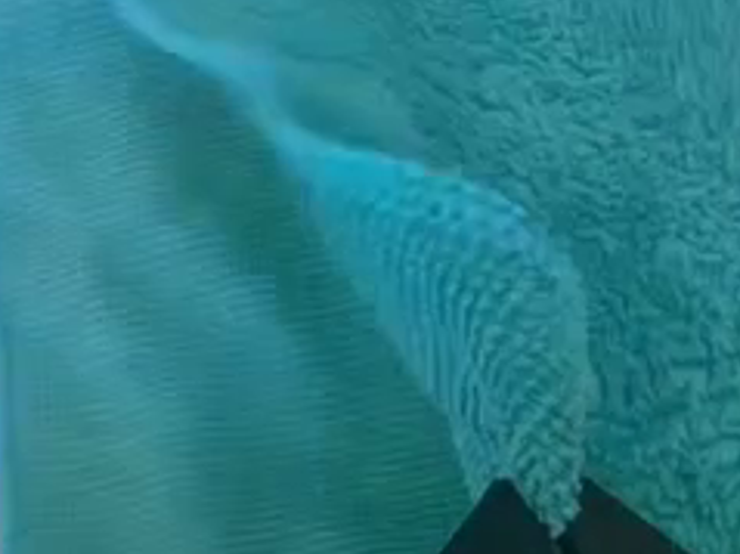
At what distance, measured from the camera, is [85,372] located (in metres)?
0.156

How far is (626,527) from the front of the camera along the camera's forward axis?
0.288 feet

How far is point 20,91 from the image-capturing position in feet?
0.568

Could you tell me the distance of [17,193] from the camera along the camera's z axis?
0.168 m

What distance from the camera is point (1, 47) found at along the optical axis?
0.578 ft

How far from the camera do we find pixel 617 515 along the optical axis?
0.092 meters

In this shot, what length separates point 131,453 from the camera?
151 mm

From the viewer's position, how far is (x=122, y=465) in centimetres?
15.1

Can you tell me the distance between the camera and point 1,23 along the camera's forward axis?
0.583ft
